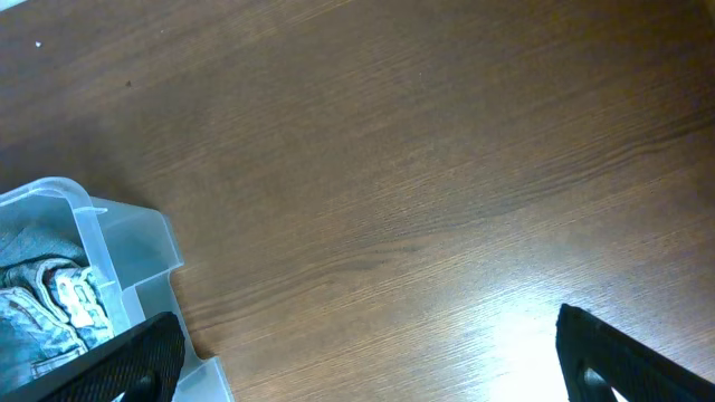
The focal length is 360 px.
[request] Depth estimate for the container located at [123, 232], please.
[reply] The depth is 292 mm.
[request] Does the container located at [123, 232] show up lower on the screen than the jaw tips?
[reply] No.
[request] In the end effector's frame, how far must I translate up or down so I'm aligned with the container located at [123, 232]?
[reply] It's 75 mm down in the gripper's frame.
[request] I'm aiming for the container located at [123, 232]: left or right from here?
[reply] Left, that's it.
